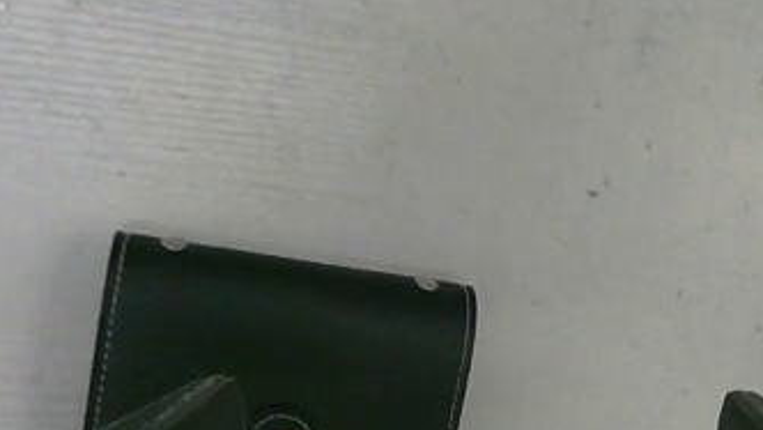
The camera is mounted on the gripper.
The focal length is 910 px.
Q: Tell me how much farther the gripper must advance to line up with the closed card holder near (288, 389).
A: approx. 58 mm
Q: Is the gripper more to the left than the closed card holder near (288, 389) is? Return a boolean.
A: false
